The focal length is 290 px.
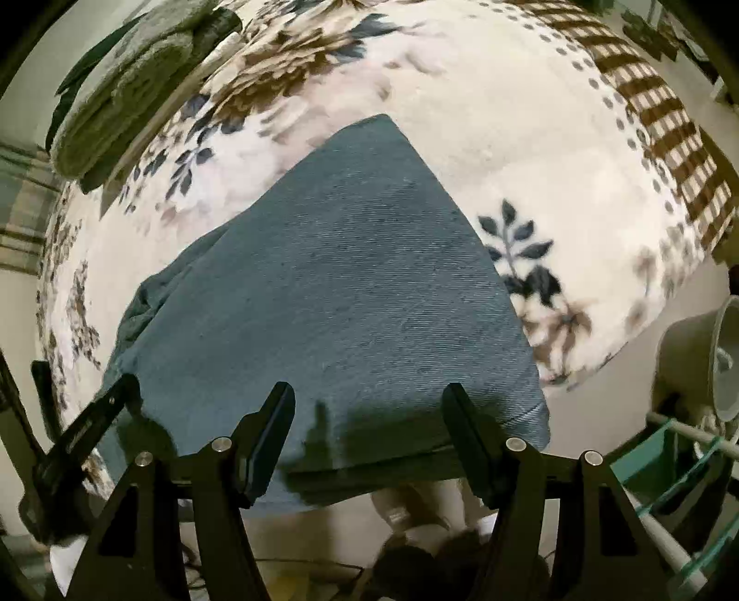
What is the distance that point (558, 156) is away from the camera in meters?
0.130

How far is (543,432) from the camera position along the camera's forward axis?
11.1 centimetres

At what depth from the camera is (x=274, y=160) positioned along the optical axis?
0.523 ft

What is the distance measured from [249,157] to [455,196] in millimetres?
141

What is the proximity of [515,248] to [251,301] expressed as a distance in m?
0.148

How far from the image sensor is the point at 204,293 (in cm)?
15.5

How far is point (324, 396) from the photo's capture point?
13.7 cm

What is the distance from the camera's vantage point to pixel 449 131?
0.139 meters

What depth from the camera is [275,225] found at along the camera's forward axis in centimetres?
14.3

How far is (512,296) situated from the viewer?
136 millimetres

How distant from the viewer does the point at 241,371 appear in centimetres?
15.4

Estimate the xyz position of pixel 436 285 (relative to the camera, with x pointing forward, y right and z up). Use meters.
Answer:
(0.127, 0.030, 0.012)

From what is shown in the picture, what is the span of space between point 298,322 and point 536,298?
0.415 ft

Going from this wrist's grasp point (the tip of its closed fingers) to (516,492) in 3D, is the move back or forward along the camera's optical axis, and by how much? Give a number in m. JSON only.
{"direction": "back", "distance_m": 0.076}

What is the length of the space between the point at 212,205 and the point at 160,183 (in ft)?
0.339

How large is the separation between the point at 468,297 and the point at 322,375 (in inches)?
3.15

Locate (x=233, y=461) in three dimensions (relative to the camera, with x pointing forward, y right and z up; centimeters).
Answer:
(6.6, -3.9, -4.2)

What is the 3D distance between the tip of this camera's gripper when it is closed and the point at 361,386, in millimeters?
6

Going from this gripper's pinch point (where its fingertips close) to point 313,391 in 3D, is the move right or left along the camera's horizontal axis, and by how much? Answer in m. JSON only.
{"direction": "left", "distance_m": 0.030}

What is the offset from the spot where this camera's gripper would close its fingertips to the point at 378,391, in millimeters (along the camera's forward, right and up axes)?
(1, 3, -1)

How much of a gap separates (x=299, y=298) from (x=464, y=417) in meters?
0.097

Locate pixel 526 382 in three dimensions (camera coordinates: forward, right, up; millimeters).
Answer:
(114, 72, -32)
